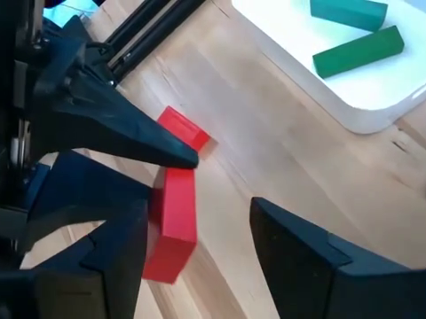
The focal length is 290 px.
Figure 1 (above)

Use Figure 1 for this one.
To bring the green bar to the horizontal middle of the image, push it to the left.
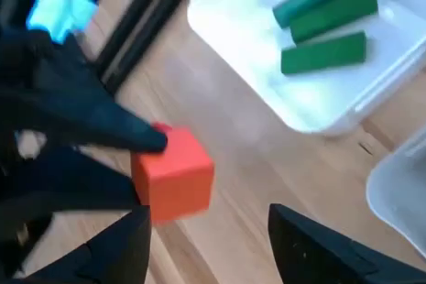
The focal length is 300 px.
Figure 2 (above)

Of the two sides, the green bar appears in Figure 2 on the right.
